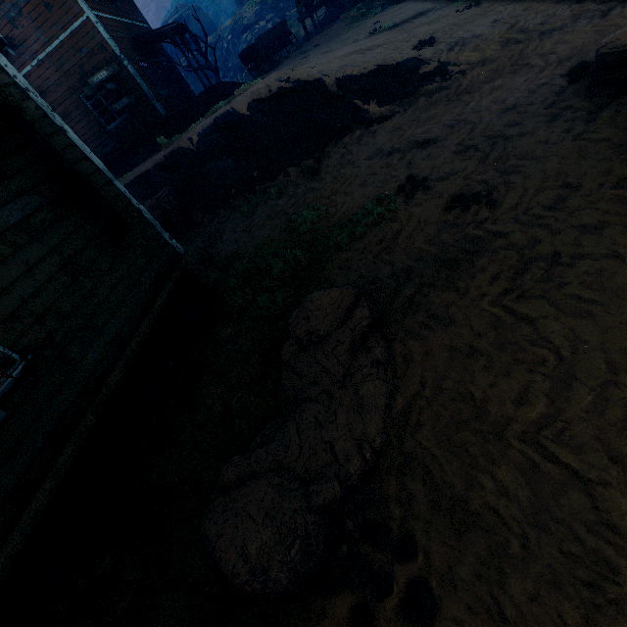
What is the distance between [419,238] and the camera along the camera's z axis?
4582 millimetres

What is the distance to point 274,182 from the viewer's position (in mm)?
9898

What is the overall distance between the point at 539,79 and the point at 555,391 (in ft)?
22.4

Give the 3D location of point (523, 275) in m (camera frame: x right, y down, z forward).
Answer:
(2.22, -0.40, 3.31)

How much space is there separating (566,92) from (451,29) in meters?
6.29

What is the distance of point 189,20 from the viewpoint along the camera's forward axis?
129ft

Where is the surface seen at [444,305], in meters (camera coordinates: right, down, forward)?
(1.49, -0.10, 3.58)

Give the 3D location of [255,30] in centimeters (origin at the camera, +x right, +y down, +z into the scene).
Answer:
(-527, -2554, 2833)

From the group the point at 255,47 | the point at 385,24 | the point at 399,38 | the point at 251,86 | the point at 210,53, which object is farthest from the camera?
the point at 210,53

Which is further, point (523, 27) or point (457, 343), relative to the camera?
point (523, 27)

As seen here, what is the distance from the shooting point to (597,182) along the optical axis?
366 cm

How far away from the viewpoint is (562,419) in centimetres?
231

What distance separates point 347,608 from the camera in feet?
7.14

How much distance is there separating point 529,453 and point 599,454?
0.39m

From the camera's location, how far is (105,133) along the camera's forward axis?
15141mm

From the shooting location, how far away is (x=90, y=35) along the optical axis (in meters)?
13.0

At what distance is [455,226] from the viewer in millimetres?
4398

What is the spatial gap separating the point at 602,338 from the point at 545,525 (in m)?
1.54

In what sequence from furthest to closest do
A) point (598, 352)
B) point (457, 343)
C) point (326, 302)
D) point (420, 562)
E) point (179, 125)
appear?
point (179, 125), point (326, 302), point (457, 343), point (598, 352), point (420, 562)

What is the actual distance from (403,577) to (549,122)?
253 inches

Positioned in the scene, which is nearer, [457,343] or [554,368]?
[554,368]

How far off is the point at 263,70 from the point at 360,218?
698 inches
